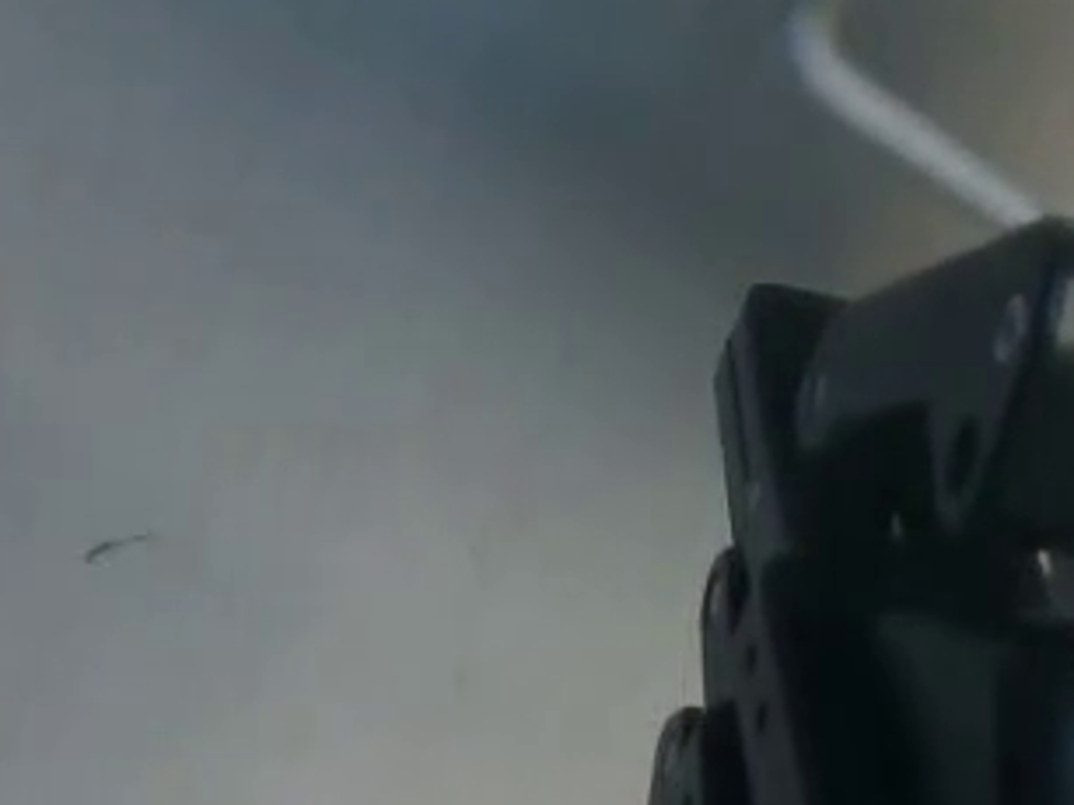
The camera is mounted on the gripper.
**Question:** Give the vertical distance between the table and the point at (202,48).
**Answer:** 0.0 centimeters

